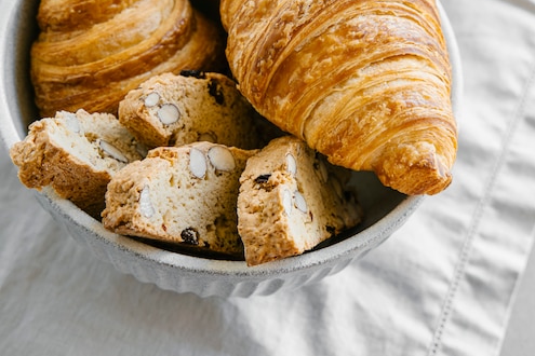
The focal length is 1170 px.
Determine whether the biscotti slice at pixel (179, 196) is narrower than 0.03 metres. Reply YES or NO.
NO.
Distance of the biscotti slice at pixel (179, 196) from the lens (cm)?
About 51.8 centimetres from the camera.
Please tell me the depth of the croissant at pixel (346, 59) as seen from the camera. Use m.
The camera is 0.511 metres from the croissant at pixel (346, 59).
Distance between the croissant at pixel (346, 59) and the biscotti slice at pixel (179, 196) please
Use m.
roughly 0.095 metres
